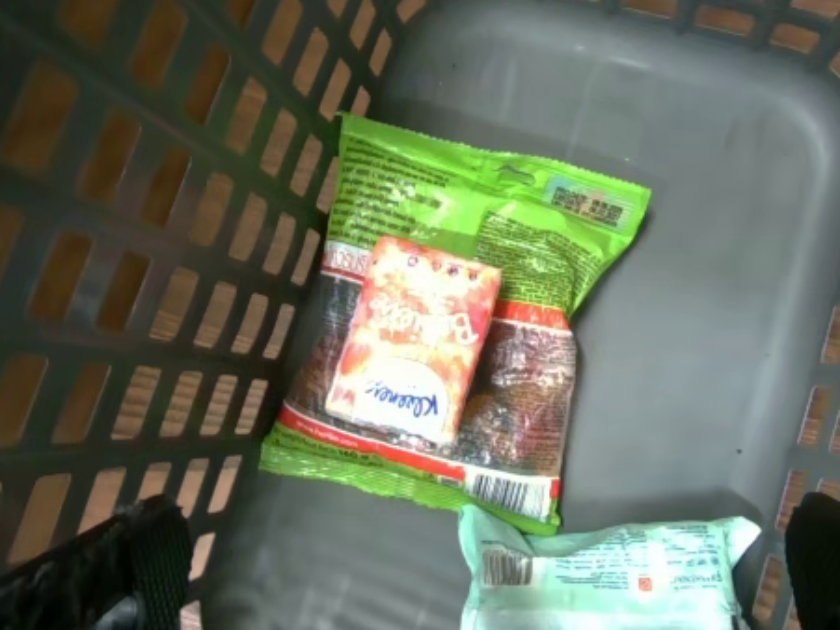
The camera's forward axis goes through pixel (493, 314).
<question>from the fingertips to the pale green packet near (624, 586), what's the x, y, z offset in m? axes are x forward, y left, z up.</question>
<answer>(0.145, -0.054, -0.075)</answer>
